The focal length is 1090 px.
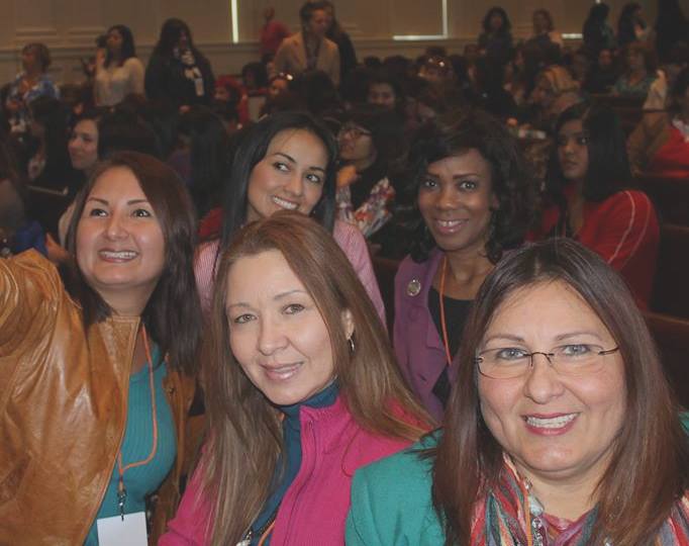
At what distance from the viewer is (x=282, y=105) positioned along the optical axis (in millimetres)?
7234

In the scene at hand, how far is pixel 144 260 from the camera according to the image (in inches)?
121

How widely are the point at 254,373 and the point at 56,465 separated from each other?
710mm

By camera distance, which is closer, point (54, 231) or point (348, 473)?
point (348, 473)

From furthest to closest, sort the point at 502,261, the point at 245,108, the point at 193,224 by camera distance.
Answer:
the point at 245,108
the point at 193,224
the point at 502,261

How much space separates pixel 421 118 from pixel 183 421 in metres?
4.84

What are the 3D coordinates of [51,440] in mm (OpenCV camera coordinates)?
(-764, 435, 2840)

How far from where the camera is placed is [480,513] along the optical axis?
206 cm

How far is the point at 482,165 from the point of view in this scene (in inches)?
144

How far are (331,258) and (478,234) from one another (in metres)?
1.23

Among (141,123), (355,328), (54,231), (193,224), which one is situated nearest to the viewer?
(355,328)

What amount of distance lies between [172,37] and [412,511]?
886 cm

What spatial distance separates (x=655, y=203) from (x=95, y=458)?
4.61 meters

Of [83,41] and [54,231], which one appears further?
[83,41]

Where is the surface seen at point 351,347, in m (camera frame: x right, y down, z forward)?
(0.02, 0.17, 2.55)

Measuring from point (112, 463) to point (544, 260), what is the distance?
1396 millimetres

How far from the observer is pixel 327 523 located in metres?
2.42

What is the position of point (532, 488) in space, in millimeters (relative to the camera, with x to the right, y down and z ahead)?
(362, 414, 2094)

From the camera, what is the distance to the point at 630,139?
8352 millimetres

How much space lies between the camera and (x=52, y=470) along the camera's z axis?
2838 millimetres

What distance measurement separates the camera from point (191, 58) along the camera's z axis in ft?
34.4

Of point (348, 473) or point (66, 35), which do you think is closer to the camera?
point (348, 473)

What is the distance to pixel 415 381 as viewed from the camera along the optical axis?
3.56 meters
